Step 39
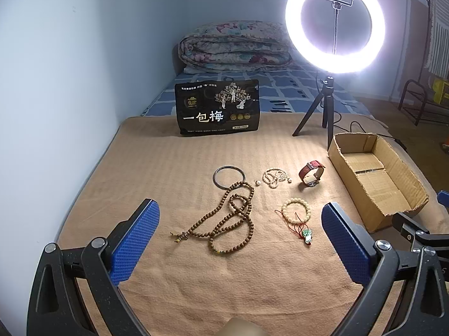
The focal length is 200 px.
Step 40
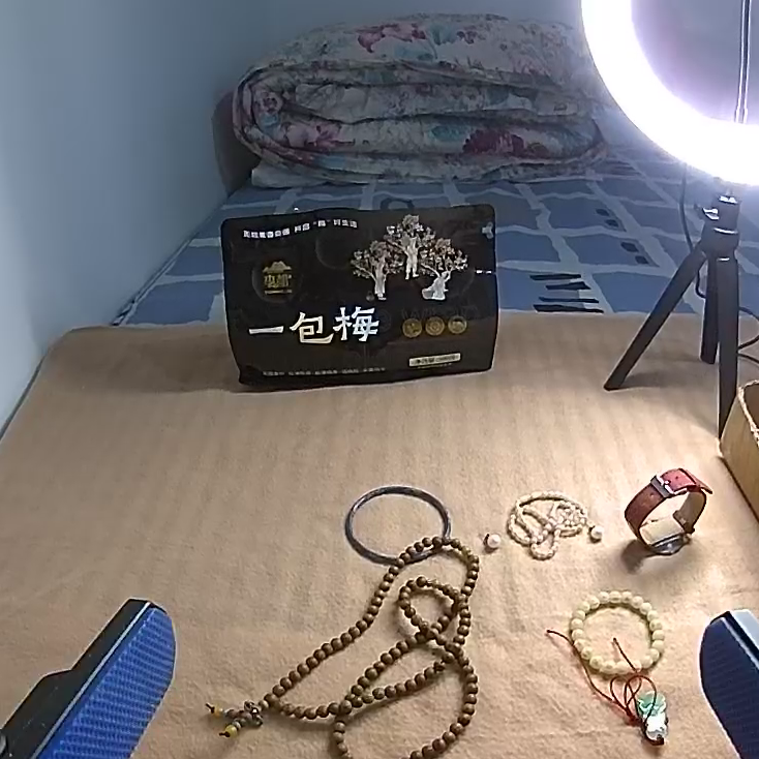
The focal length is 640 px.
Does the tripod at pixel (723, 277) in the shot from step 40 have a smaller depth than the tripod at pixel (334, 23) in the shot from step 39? no
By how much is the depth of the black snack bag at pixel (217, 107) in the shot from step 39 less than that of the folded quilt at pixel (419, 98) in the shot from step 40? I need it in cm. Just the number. 53.0
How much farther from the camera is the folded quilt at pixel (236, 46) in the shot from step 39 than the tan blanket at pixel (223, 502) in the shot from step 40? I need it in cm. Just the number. 62.8
